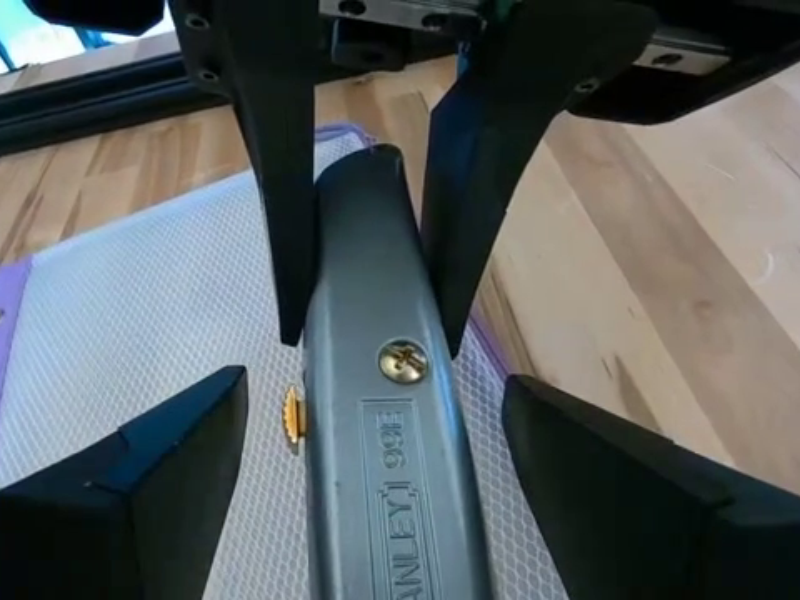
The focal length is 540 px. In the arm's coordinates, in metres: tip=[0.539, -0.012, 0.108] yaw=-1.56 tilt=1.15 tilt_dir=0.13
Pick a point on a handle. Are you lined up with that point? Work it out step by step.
Handle: pixel (372, 417)
Spot straight below the gripper: (375, 399)
Error right in the image ≈ -0.001 m
Error up in the image ≈ -0.005 m
Image right, in the arm's axes = (cos(yaw), sin(yaw)) = (cos(-1.56), sin(-1.56)) = (0.011, -1.000)
Image up, in the arm's axes = (-sin(yaw), cos(yaw)) = (1.000, 0.011)
Move = error right · image right + error up · image up = -0.001 · (0.011, -1.000) + (-0.005) · (1.000, 0.011) = (-0.005, 0.001) m
New position = tip + move = (0.539, -0.012) + (-0.005, 0.001) = (0.534, -0.011) m
Length of the move = √((-0.005)² + 0.001²) = 0.005 m
Lined up (within 0.02 m)? 0.005 < 0.02, so yes
